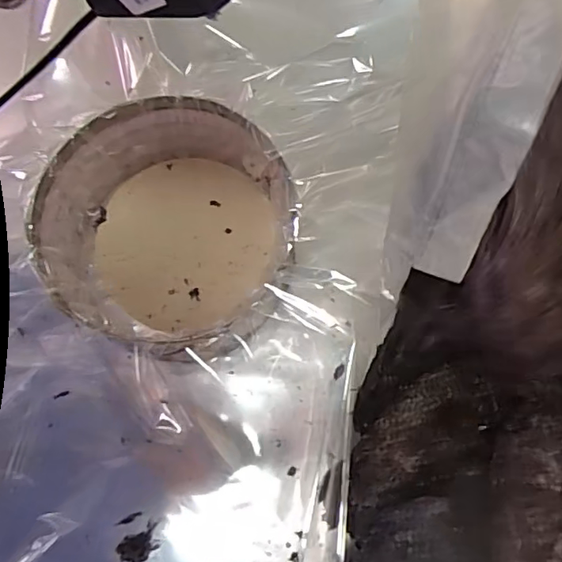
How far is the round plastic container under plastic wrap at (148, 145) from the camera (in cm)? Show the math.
Edges: (26, 229), (293, 229)
Real span ~ 21.4 cm
Apparent span = 293 - 26 = 267 px
Focal length ~ 540 px
Distance = focal length * real span / apparent span = 540 * 21.4 / 267 = 43.3 cm
